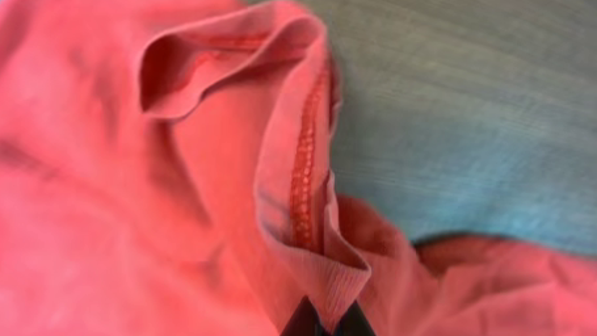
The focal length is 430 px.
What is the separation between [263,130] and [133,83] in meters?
0.05

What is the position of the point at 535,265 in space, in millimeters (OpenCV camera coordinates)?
(127, 52, 218)

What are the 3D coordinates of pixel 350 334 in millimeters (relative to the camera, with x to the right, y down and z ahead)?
(9, 28, 72)

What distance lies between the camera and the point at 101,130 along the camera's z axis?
166 mm

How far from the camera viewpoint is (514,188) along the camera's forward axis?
0.21 meters

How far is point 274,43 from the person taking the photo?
172 millimetres

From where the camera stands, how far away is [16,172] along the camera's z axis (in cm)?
16.3

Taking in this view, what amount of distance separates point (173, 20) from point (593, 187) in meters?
0.23

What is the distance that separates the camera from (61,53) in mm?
163

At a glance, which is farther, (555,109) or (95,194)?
(555,109)

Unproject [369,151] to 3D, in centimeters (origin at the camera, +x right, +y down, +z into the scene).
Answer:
(3.2, -0.7, 19.2)

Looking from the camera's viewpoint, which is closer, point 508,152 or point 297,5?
point 297,5

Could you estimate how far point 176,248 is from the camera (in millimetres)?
171

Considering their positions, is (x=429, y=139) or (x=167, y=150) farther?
(x=429, y=139)

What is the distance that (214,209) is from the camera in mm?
169

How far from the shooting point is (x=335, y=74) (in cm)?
18.3

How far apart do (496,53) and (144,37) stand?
0.538 feet

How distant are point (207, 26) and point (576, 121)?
19.7cm

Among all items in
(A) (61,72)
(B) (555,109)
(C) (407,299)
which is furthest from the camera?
(B) (555,109)

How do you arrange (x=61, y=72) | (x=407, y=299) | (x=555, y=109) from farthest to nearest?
(x=555, y=109), (x=407, y=299), (x=61, y=72)

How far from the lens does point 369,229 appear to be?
0.19m

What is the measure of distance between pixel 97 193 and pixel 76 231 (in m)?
0.02
